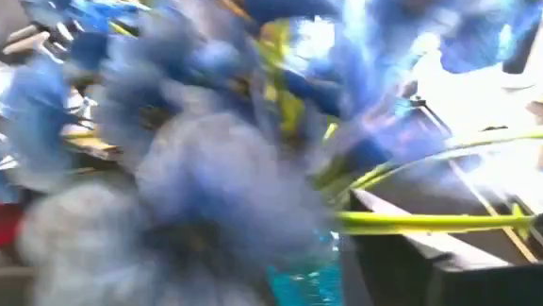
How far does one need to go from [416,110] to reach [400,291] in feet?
1.48

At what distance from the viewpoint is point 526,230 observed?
11.75 inches

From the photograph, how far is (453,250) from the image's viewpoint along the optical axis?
63 mm

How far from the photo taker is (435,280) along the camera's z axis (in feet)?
0.19

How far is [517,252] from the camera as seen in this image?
0.29m

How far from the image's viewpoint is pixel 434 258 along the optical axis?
0.06 meters

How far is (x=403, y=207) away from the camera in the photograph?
360 millimetres

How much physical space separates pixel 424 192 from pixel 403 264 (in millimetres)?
342

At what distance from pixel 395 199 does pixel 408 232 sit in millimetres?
324

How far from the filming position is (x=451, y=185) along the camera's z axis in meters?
0.37

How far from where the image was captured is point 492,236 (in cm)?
31.0

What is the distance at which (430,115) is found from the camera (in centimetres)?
44.5

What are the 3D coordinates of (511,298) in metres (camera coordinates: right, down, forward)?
(0.033, 0.020, 0.041)

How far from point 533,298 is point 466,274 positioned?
12 millimetres

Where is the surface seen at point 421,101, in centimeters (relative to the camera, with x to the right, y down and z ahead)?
(23.8, -8.1, 47.5)

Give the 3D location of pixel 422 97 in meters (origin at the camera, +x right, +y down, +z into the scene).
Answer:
(0.244, -0.089, 0.484)
